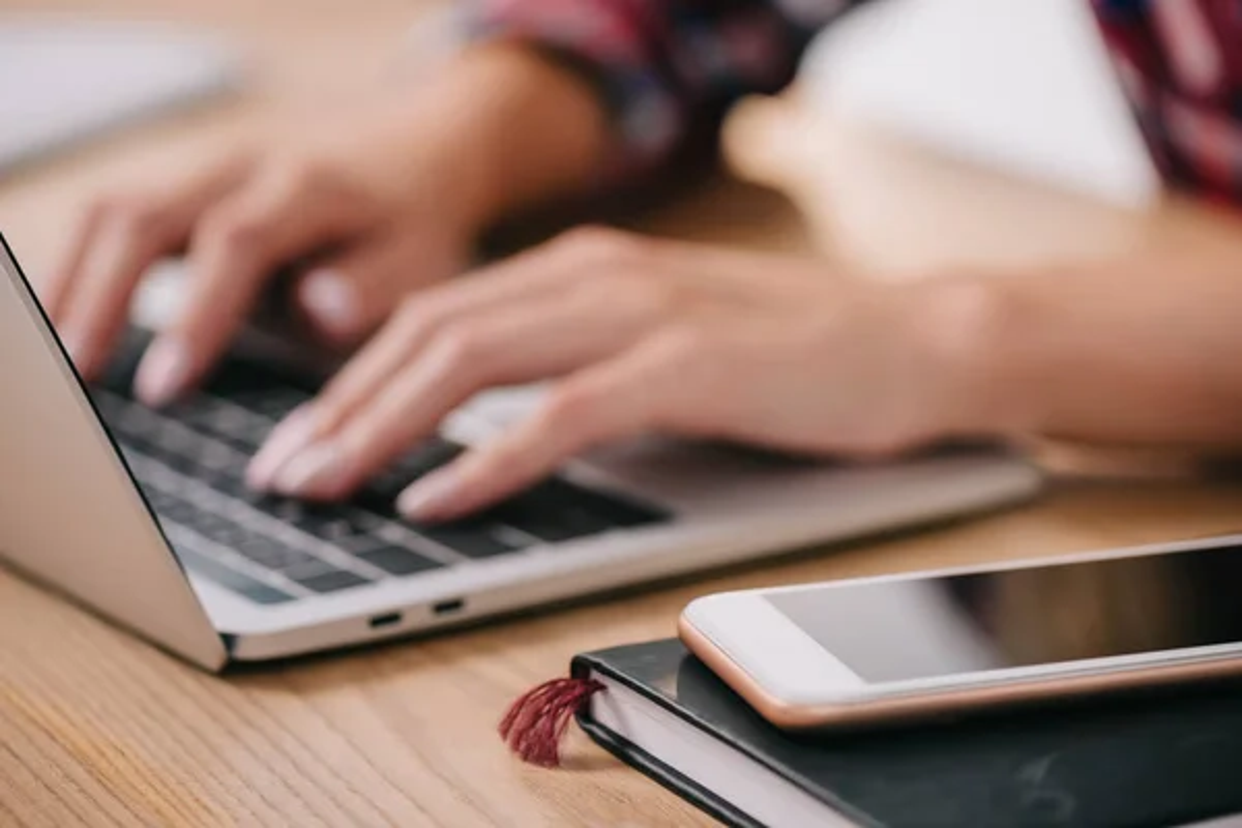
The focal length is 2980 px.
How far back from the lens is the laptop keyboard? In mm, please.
827

